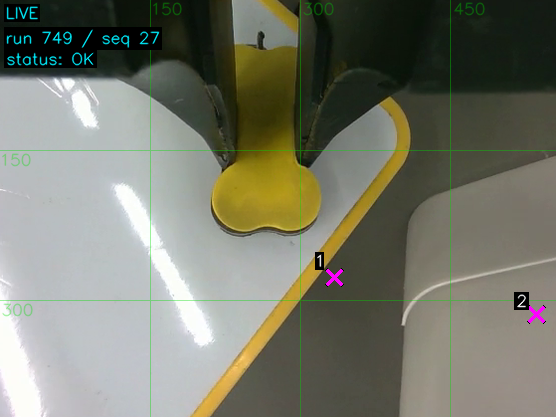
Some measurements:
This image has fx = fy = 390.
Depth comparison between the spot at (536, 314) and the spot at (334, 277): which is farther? the spot at (334, 277)
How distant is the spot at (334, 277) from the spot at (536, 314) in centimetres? about 14.4 centimeters
